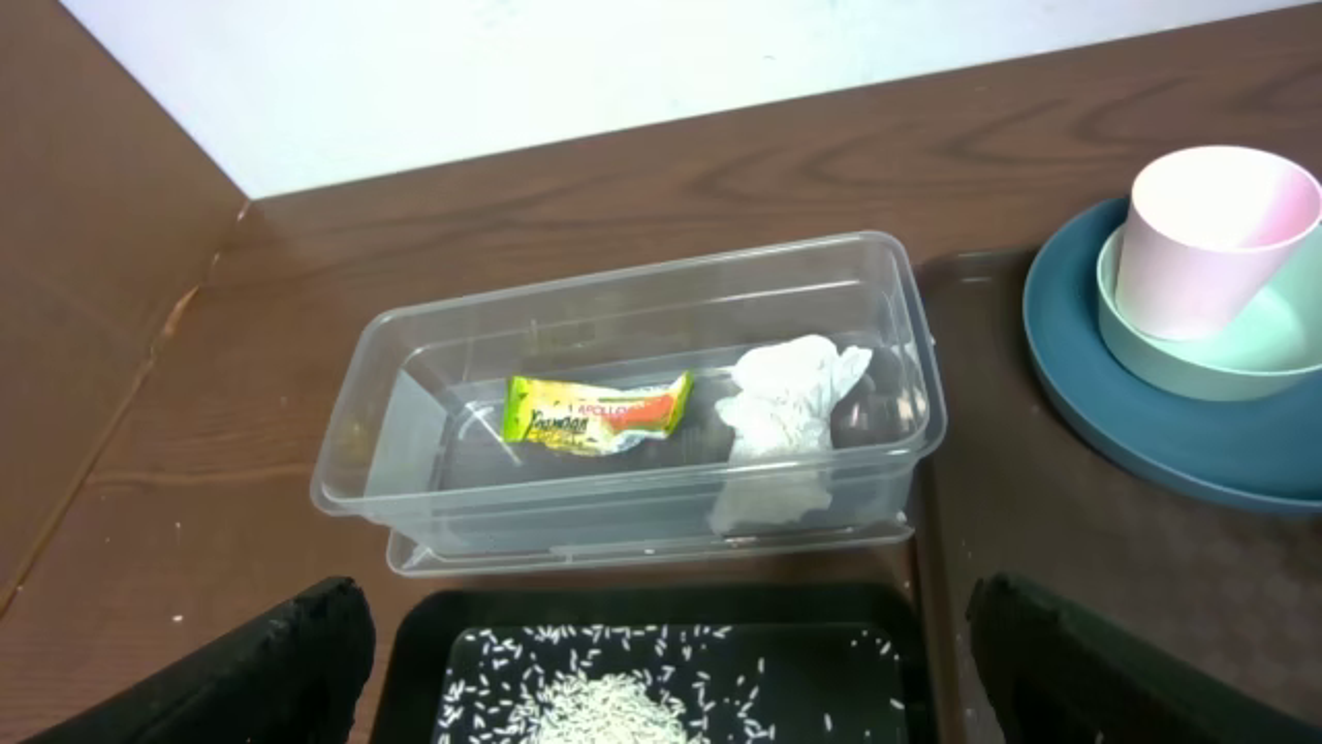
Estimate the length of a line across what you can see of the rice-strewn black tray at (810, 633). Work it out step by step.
Actual size: about 27.8 cm
Opposite edges: (391, 664), (924, 664)
Size in the image = 924 - 391 = 533 px
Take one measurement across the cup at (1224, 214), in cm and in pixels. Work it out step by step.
Actual size: about 9.6 cm
Opposite edges: (1201, 337), (1237, 148)
Size in the image = sqrt((1237 - 1201)^2 + (337 - 148)^2) = 192 px
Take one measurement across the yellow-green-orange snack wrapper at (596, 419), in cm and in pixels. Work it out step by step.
Actual size: about 4.5 cm
Opposite edges: (596, 387), (598, 455)
Size in the image = sqrt((598 - 596)^2 + (455 - 387)^2) = 68 px
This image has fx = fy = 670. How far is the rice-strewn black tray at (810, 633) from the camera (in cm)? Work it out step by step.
Depth = focal length * actual size / size in the image = 670 * 27.8 / 533 = 34.9 cm
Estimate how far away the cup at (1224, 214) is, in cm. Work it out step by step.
Depth = focal length * actual size / size in the image = 670 * 9.6 / 192 = 33.5 cm
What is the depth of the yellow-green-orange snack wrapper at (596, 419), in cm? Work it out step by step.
Depth = focal length * actual size / size in the image = 670 * 4.5 / 68 = 44.3 cm
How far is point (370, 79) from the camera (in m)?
0.62
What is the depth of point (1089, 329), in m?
0.39
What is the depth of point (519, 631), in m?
0.38
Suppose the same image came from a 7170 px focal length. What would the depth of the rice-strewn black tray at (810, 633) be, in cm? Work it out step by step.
Depth = focal length * actual size / size in the image = 7170 * 27.8 / 533 = 374.0 cm
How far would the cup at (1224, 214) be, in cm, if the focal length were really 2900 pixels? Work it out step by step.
Depth = focal length * actual size / size in the image = 2900 * 9.6 / 192 = 145.0 cm
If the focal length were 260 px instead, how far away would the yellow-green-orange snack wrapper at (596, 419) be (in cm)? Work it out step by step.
Depth = focal length * actual size / size in the image = 260 * 4.5 / 68 = 17.2 cm
